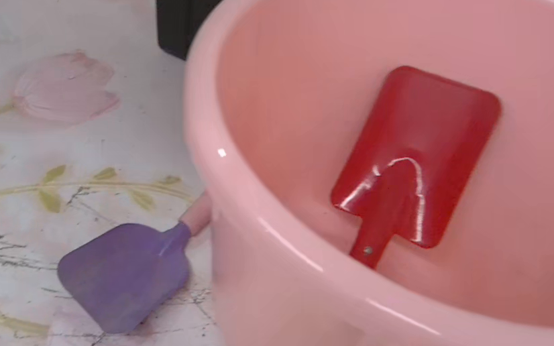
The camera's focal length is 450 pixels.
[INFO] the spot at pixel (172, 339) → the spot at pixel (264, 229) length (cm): 18.9
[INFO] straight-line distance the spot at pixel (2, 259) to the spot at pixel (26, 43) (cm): 26.9
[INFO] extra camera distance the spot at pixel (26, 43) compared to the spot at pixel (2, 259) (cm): 16.6
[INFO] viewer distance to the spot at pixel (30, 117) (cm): 39.8
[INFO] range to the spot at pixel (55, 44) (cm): 47.4
